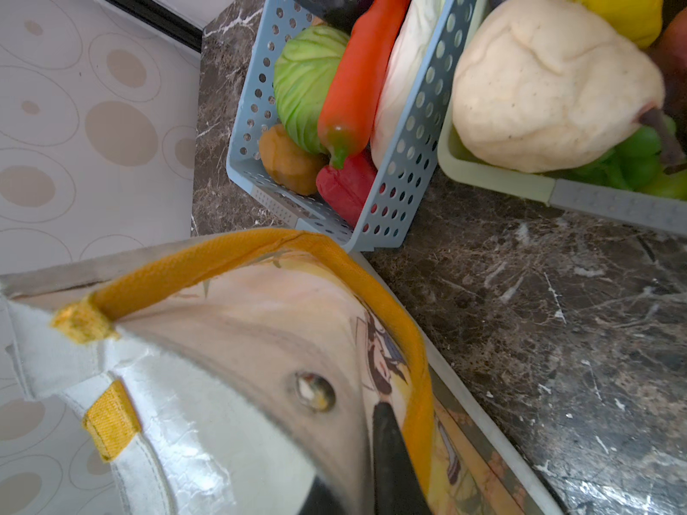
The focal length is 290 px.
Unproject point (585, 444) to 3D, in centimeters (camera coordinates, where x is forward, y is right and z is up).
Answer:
(17.9, 16.1, -11.7)

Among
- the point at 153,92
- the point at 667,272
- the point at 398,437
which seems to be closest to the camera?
the point at 398,437

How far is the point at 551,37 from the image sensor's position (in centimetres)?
9.8

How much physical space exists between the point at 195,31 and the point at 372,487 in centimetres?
77.8

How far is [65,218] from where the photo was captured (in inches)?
20.33

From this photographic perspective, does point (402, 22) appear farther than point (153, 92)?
No

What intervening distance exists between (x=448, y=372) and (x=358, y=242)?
131mm

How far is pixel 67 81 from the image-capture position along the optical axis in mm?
508

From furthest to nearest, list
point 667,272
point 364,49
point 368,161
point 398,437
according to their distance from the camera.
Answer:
point 368,161, point 364,49, point 667,272, point 398,437

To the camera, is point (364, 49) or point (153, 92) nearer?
point (364, 49)

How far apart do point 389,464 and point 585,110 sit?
0.125 metres

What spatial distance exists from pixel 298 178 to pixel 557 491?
320 millimetres

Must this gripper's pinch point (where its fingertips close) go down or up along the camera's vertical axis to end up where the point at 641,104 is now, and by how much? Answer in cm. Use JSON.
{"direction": "up", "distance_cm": 9.8}

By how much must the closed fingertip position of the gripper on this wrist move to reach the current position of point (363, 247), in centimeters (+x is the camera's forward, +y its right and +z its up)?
(12.8, 0.9, 5.7)

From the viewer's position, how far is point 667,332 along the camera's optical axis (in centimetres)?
15.5

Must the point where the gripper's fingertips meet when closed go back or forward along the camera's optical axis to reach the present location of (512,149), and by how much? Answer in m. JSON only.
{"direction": "forward", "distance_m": 0.030}

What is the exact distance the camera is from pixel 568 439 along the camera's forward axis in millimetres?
185

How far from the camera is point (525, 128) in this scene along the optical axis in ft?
0.367

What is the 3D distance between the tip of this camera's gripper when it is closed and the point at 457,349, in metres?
0.170

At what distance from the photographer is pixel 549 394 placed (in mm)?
193

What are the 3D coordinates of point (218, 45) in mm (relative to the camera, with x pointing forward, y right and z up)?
(542, -224, 361)

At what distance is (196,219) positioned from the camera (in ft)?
1.900

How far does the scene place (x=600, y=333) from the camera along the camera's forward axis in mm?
175

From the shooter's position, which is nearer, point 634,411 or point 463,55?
point 463,55

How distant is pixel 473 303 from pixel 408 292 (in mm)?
61

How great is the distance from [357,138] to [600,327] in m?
0.202

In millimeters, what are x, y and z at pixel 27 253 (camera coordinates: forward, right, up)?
(489, -487, 6)
